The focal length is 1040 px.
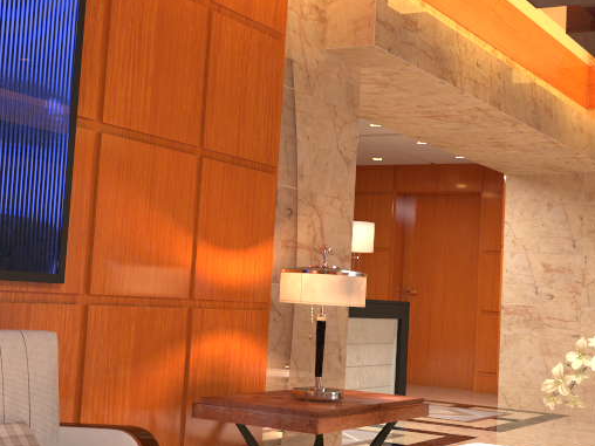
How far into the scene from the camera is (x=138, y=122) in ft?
16.5

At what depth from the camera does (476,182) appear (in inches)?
552

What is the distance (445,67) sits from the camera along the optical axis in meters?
7.51

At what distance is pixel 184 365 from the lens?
5.42 metres

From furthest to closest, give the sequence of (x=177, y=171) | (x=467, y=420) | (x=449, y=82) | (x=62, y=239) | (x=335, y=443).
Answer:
(x=467, y=420) → (x=449, y=82) → (x=335, y=443) → (x=177, y=171) → (x=62, y=239)

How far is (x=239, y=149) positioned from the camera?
5.79 meters

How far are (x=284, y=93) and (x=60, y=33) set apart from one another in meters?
2.02

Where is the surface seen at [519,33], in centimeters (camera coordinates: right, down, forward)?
(213, -182, 992)

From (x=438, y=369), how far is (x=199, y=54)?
32.1 ft

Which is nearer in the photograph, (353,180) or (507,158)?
(353,180)

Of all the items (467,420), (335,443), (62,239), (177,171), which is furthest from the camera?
(467,420)

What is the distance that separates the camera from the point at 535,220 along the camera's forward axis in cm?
1221

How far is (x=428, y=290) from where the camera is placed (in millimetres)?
14636

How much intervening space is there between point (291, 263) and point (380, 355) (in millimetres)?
4885

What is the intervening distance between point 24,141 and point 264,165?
77.7 inches

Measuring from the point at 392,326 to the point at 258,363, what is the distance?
17.9 ft

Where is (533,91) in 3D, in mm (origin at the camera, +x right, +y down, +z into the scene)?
(2100, -1169, 9223)

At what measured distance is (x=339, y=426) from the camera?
4992 millimetres

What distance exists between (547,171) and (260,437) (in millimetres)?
6964

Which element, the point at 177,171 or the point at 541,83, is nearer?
the point at 177,171

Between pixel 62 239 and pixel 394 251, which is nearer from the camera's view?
pixel 62 239

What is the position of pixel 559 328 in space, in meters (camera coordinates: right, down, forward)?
(3.00, 1.21, 11.95)

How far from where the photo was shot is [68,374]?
4.65 m
